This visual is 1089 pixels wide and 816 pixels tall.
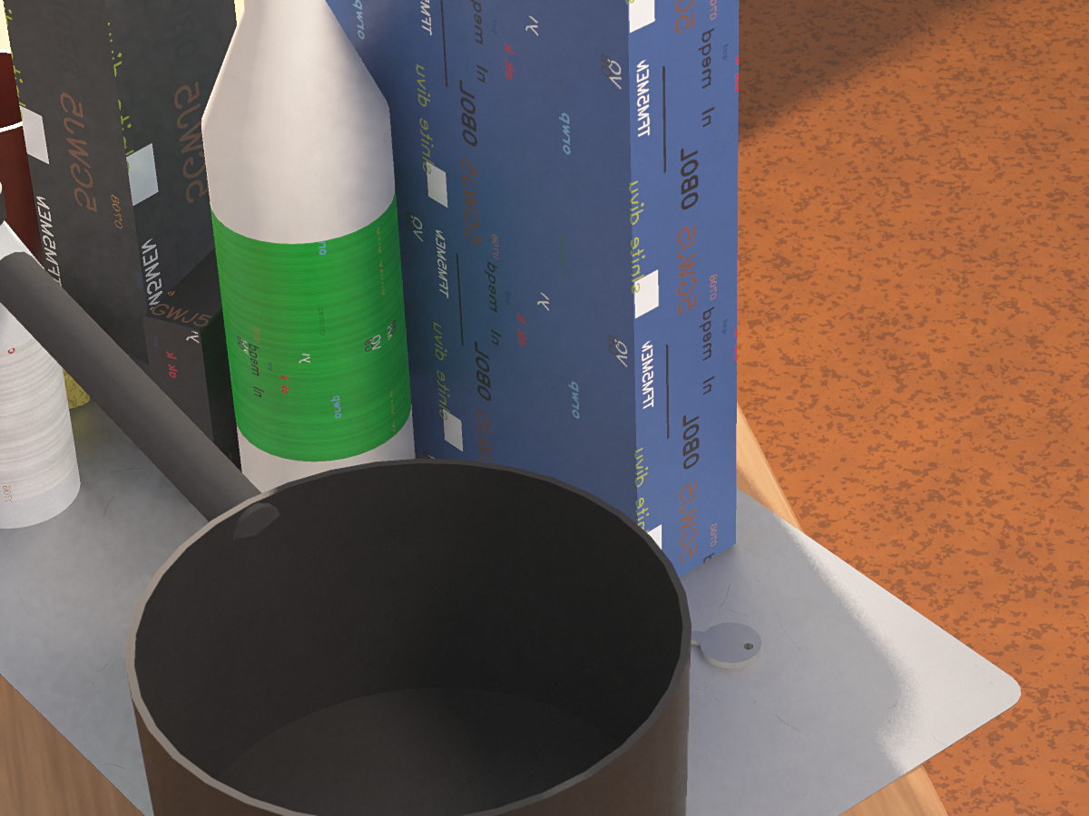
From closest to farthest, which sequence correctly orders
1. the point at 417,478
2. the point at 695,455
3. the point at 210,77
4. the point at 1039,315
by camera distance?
1. the point at 417,478
2. the point at 695,455
3. the point at 210,77
4. the point at 1039,315

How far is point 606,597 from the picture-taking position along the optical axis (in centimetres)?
113.5

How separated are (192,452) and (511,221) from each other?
16.2 cm

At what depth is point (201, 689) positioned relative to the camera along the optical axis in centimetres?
113.5

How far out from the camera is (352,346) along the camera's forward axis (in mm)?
1235

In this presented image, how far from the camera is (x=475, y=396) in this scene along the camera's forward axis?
1276mm

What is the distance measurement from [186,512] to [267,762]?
0.171 m

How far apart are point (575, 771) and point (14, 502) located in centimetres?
29.3

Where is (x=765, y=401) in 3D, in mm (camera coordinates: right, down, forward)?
(197, -6, 2674)

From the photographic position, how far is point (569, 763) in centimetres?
116.3

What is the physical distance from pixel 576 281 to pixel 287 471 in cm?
17.1

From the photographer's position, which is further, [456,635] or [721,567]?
[721,567]

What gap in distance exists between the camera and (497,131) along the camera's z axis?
3.861 ft

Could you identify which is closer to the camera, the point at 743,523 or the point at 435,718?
the point at 435,718

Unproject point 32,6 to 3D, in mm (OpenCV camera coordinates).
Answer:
(-225, -177, 1318)

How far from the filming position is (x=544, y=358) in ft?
4.004

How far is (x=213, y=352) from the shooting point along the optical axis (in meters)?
1.281
